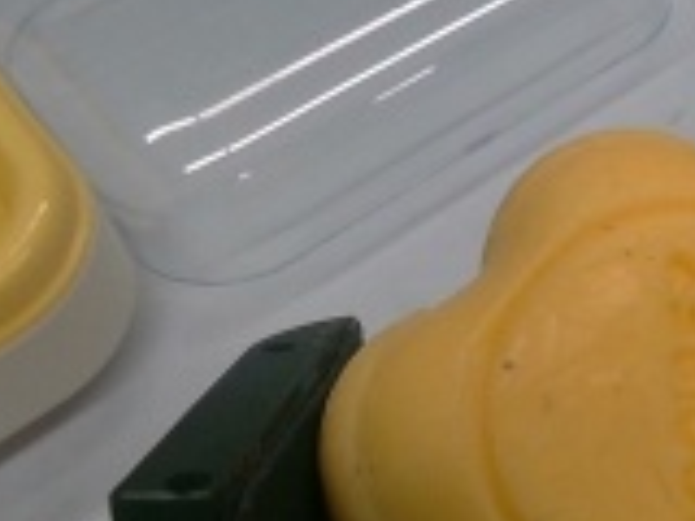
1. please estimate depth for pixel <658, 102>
about 24.2cm
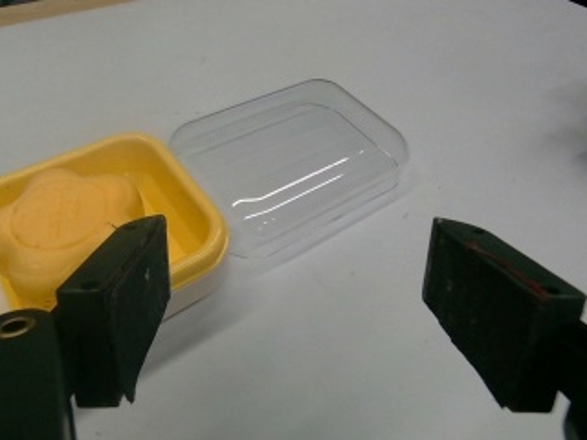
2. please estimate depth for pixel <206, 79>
about 38.8cm
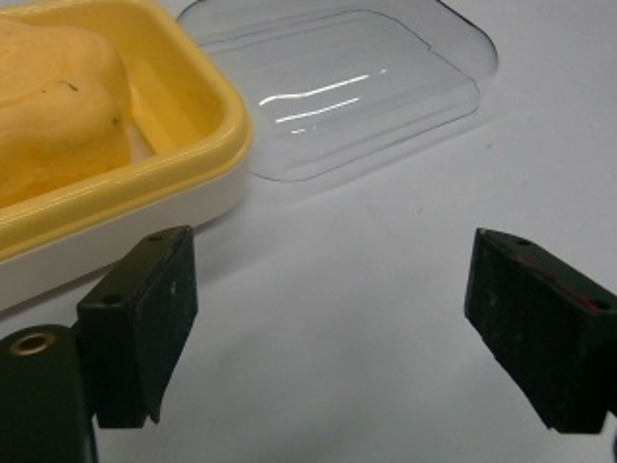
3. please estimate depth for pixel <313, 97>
about 29.8cm
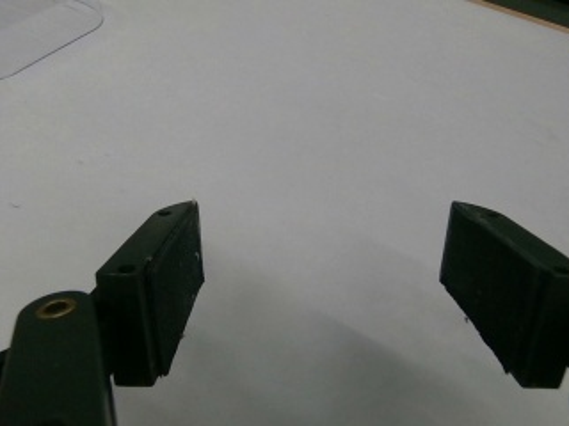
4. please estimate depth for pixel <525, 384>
about 7.5cm
